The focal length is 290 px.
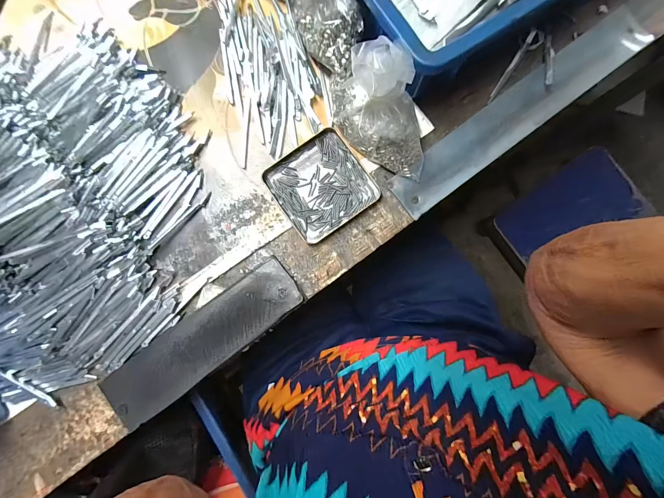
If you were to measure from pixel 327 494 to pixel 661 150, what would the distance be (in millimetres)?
1522

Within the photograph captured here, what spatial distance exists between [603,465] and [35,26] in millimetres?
646

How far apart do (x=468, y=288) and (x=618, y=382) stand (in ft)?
0.736

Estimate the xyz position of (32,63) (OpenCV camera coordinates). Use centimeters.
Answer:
(-34.5, -21.4, 33.8)

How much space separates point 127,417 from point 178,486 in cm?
13.0

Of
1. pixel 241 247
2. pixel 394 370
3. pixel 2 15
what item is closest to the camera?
pixel 394 370

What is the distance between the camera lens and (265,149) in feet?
1.070

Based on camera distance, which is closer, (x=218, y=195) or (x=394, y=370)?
(x=394, y=370)

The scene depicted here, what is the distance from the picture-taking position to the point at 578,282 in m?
0.155

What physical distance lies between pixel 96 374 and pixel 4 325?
0.315ft

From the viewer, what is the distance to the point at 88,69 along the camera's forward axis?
0.308m

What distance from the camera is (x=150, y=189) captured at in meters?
0.318

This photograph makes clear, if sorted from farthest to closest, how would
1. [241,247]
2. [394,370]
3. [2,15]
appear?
[2,15], [241,247], [394,370]

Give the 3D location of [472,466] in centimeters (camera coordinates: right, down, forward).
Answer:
(9.0, 14.0, 18.9)

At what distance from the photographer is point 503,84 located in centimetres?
33.2

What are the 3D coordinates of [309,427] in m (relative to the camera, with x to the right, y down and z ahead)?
(-0.020, 0.159, 0.262)

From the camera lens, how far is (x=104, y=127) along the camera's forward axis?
30.5 cm

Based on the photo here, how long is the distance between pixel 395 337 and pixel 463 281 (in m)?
0.137

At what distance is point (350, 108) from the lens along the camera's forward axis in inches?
11.78

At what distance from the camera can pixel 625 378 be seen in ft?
0.548

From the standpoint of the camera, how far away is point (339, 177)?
0.320m

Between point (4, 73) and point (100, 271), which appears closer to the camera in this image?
point (100, 271)

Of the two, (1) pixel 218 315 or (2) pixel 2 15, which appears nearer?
(1) pixel 218 315
